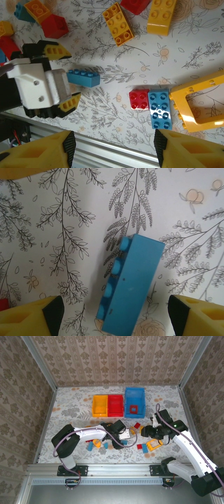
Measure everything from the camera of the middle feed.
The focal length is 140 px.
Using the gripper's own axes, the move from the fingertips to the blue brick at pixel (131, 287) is 0.3 inches right, 0.7 inches up and 0.2 inches back.
